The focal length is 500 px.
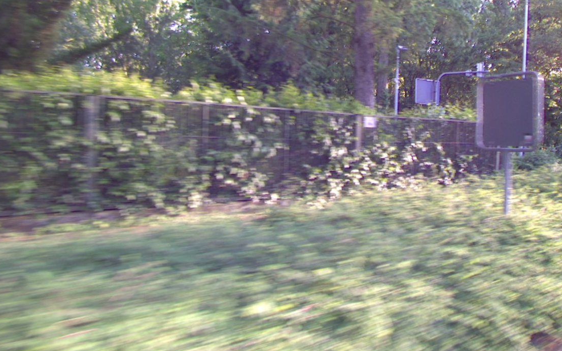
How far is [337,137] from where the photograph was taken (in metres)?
9.55

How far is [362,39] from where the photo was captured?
475 inches

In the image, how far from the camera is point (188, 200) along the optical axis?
783 cm

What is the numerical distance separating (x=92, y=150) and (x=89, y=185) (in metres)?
0.45

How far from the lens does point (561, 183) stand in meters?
6.92

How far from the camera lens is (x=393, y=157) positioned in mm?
10587

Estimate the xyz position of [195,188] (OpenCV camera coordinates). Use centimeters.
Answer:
(-131, 19, 788)

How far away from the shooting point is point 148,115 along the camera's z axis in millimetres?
7497

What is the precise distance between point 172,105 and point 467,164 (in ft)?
24.7

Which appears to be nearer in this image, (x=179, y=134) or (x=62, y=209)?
(x=62, y=209)

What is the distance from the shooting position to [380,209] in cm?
532

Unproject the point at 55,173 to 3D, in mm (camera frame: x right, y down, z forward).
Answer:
(-3049, -42, 7083)

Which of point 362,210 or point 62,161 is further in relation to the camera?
point 62,161

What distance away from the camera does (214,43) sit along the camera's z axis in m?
18.8

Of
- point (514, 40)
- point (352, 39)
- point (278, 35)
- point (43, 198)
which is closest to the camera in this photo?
point (43, 198)

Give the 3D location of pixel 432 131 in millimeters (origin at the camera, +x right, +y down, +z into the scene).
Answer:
(3506, -975, 11369)

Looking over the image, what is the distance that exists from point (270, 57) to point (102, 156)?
11.4 meters

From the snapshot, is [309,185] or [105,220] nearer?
[105,220]

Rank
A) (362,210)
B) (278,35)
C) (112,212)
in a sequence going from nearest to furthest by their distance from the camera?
1. (362,210)
2. (112,212)
3. (278,35)

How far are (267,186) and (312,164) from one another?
1.23 m

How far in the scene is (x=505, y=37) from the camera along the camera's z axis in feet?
137

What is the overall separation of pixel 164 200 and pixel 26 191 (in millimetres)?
1791

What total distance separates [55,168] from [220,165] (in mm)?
2380
